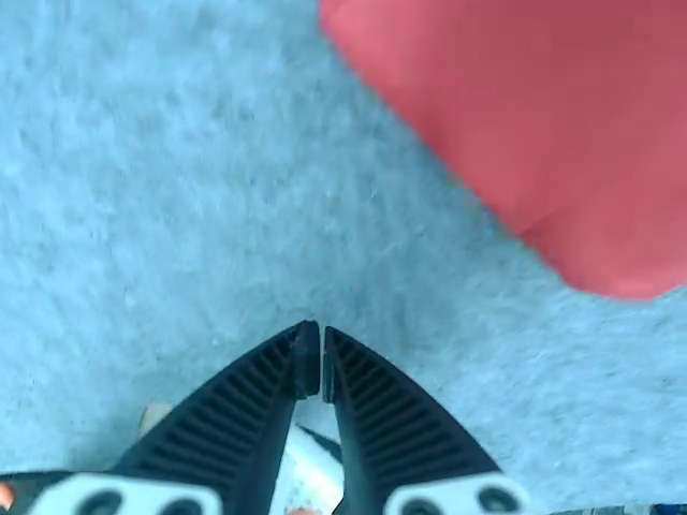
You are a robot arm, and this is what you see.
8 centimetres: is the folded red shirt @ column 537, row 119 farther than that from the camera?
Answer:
yes
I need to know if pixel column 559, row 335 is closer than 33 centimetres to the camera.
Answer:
yes
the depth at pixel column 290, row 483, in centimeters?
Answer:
26.1
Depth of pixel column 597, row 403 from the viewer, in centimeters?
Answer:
24.2
